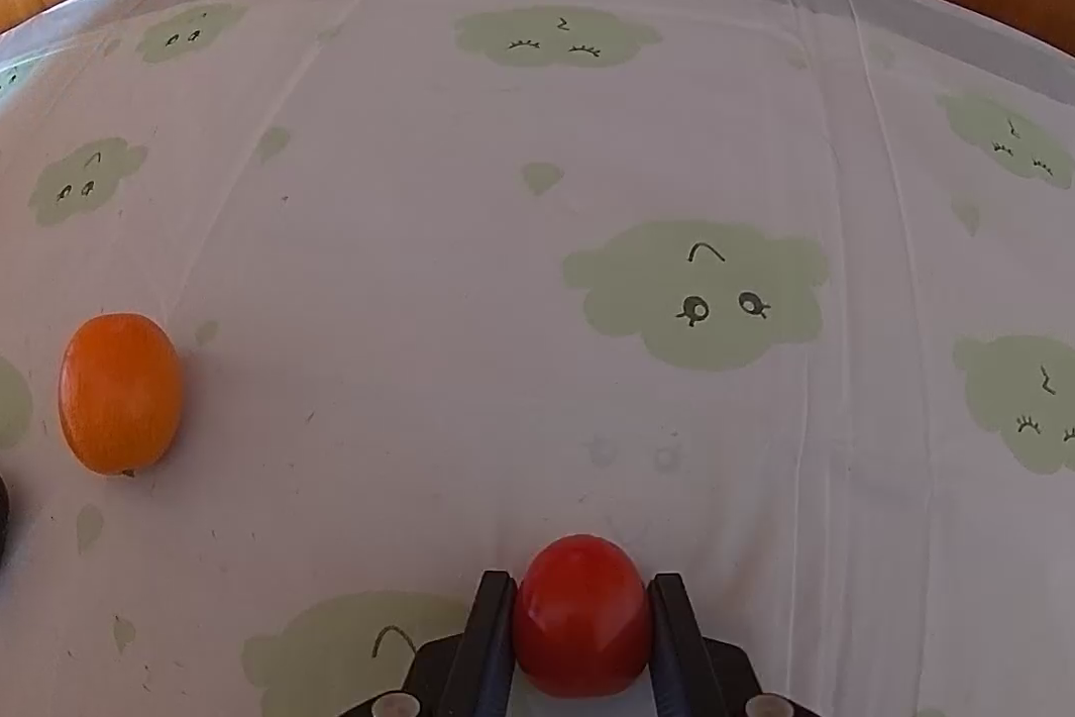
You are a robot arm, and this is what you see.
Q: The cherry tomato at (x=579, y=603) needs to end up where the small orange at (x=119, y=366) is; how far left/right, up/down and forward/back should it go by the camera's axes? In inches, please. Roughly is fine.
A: left by 4 inches; up by 2 inches; forward by 0 inches
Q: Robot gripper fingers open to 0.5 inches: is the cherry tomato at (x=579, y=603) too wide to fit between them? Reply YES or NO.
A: YES
